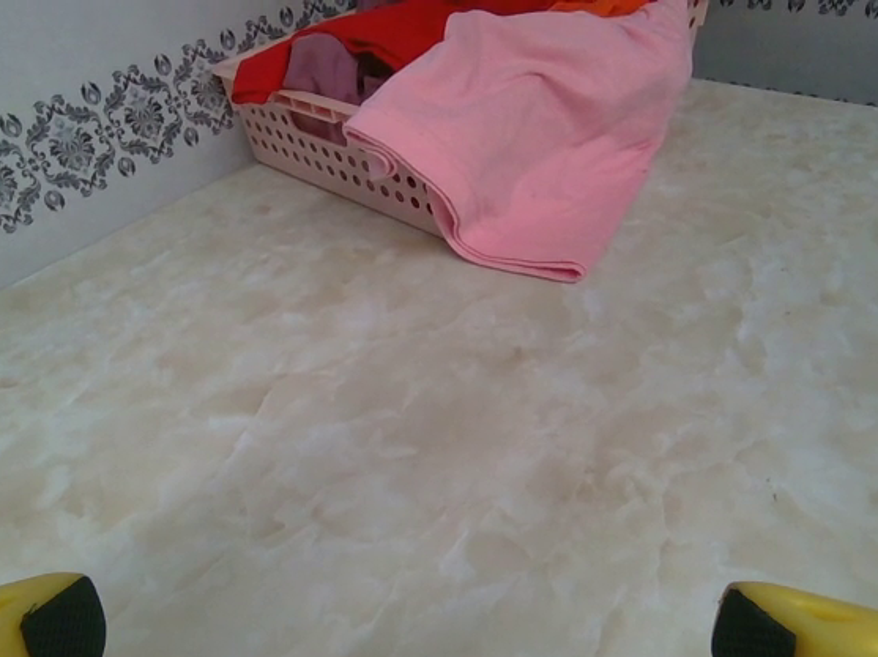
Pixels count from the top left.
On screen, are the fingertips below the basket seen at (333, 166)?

Yes

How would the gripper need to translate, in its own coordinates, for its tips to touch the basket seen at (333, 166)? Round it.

Left 5 centimeters, then up 2 centimeters, then forward 40 centimeters

